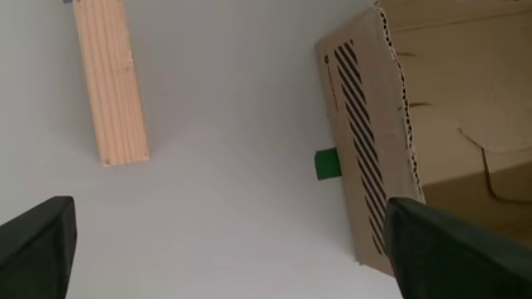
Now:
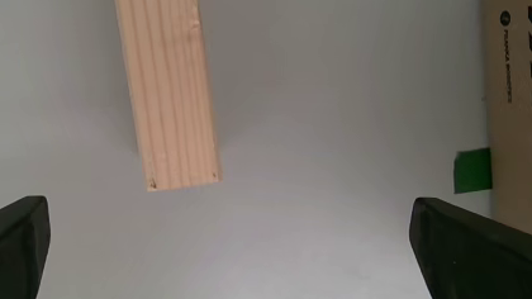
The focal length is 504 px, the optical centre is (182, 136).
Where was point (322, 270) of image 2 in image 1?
[231, 239]
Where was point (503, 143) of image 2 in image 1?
[341, 143]
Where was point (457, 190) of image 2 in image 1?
[320, 178]
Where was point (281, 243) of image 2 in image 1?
[200, 220]
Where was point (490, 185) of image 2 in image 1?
[340, 173]
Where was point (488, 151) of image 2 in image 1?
[335, 150]
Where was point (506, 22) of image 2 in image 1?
[327, 61]
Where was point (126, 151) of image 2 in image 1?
[87, 158]
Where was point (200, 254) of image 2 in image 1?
[143, 231]
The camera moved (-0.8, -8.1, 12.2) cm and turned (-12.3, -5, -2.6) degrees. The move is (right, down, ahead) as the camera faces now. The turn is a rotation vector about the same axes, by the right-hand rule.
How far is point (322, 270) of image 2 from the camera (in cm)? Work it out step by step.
In image 1: (231, 239)
Lens distortion: small
With the camera's turn undone = (231, 239) rotated by (12.3, 5, 2.6) degrees = (272, 133)
Parallax in y = 133 - 270 = -137 px
Pixels from centre = 133 - 136 = -3 px
Depth = (focal length * move down - pixels from centre * move ahead) / parallax = (504 * (-8.1) - (-3) * 12.2) / (-137) = (-4082.4 - (-36.6)) / (-137) = -4045.8 / (-137) = 29.5 cm
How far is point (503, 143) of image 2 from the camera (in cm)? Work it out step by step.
In image 1: (341, 143)
Lens distortion: small
With the camera's turn undone = (341, 143) rotated by (12.3, 5, 2.6) degrees = (397, 41)
Parallax in x = 397 - 503 = -106 px
Pixels from centre = 397 - 182 = 215 px
Depth = (focal length * move right - pixels from centre * move ahead) / parallax = (504 * (-0.8) - 215 * 12.2) / (-106) = (-403.2 - 2623) / (-106) = -3026.2 / (-106) = 28.5 cm
